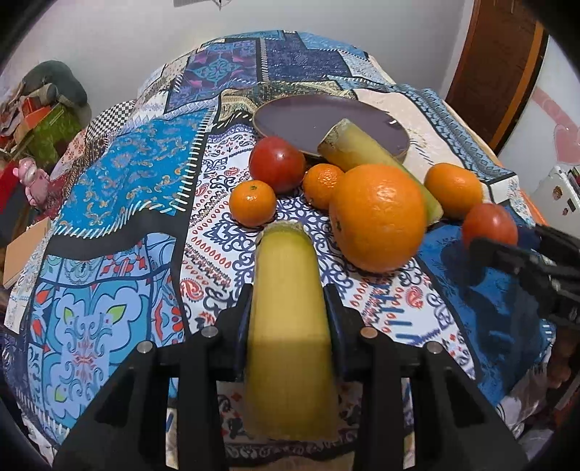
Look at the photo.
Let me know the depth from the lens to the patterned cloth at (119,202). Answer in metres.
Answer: Roughly 0.179 m.
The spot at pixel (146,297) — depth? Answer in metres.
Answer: Roughly 0.123 m from the viewpoint.
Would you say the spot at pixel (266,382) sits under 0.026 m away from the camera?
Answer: No
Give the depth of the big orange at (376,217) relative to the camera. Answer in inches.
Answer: Roughly 4.2 in.
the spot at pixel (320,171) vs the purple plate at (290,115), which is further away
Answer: The purple plate at (290,115).
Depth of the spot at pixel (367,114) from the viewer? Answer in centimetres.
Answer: It's roughly 27.8 cm from the lens.
